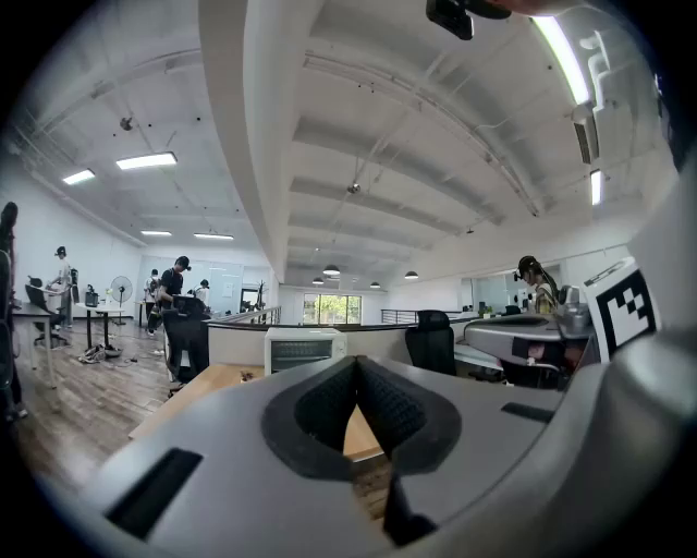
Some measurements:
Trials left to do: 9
Operator: Tell me the distance between the camera and point (476, 207).
Robot: approximately 335 cm
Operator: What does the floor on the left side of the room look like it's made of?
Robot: Wood or wood-look planks
Operator: Camera-to-point (315, 207) range?
Robot: approximately 391 cm
Operator: Tell me: point (376, 172) or the oven at (304, 349), which is nearer the camera?
Robot: the oven at (304, 349)
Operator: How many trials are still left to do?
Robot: 9 trials
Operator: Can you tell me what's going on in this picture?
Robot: A fisheye view past a grey gripper with dark jaws shows a bright, white-ceilinged workspace where several people wearing headgear stand near desks and chairs.
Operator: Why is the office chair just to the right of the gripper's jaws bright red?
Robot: That office chair is actually black, not red.
